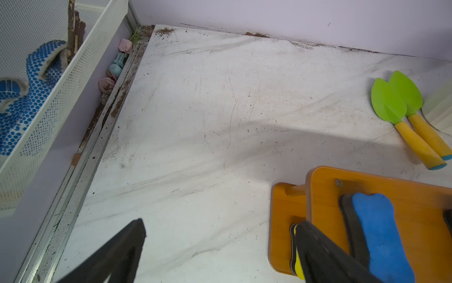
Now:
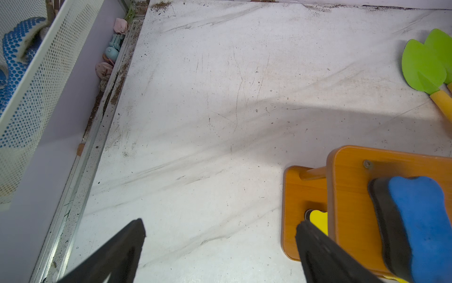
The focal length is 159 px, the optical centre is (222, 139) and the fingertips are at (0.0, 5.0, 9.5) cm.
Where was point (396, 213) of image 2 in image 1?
[358, 223]
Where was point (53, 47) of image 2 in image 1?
[74, 69]
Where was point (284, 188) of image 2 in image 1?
[271, 203]
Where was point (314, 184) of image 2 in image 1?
[298, 200]
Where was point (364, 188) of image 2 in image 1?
[335, 202]
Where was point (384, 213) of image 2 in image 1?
[350, 224]
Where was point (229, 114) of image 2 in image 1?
[223, 132]
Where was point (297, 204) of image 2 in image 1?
[284, 218]
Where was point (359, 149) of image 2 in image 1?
[331, 169]
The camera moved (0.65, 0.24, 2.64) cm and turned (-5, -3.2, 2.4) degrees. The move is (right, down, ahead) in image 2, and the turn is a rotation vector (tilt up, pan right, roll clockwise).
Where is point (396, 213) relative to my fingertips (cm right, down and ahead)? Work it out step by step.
In image 1: (358, 223)
Lens distortion: small
Corrected for the turn = (358, 223) rotated by (5, 3.2, -2.4) degrees = (371, 204)
Parallax in x = 371 − 396 = -25 px
Pixels from centre = 371 − 222 = 149 px
Depth = (focal length × move right − pixels from centre × move ahead) / parallax = (159 × 0.65 − 149 × 2.64) / (-25) = (103.35 − 393.36) / (-25) = -290.01 / (-25) = 11.6 cm
Right of the camera ≈ 12.8 cm
Down from the camera ≈ 5.1 cm
Offset = (right, down, depth) − fingertips = (12.8, 5.1, 11.6) − (0.0, 5.0, 9.5) = (12.8, 0.1, 2.1) cm
Between the fingers? no
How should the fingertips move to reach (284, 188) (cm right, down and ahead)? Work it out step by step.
In image 1: (271, 203)
Lens distortion: small
Corrected for the turn = (271, 203) rotated by (5, 3.2, -2.4) degrees = (282, 186)
Parallax in x = 282 − 284 = -2 px, too small to triangulate
Depth ≈ 27.3 cm
Right of the camera ≈ 10.6 cm
Down from the camera ≈ 7.9 cm
Offset = (right, down, depth) − fingertips = (10.6, 7.9, 27.3) − (0.0, 5.0, 9.5) = (10.6, 2.9, 17.8) cm
Between the fingers? no
